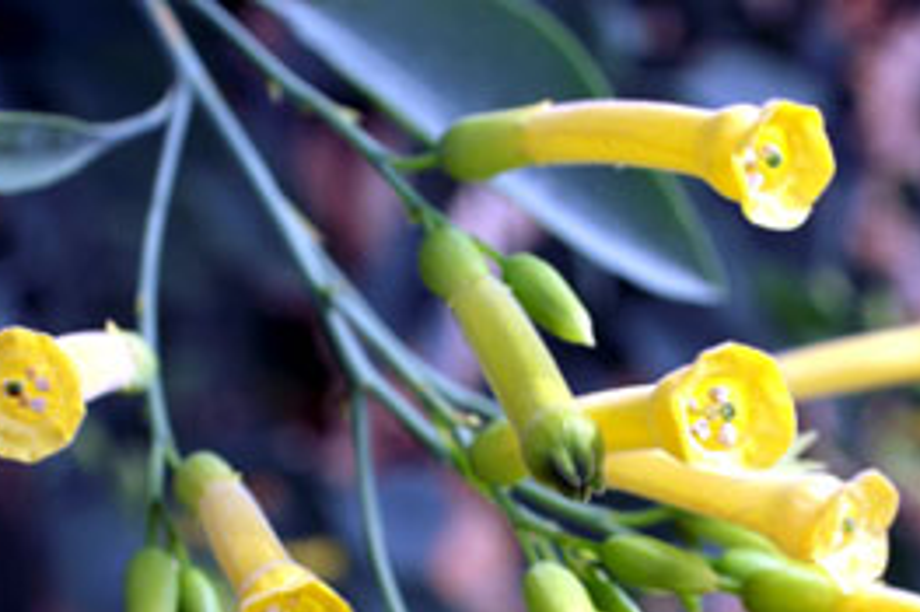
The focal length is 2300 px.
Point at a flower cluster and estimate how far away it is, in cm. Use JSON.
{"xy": [610, 561], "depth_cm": 21.1}
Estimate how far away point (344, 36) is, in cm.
23.4
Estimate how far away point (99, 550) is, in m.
0.32
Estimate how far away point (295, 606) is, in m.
0.20
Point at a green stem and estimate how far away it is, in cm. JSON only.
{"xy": [152, 285], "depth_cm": 22.3}
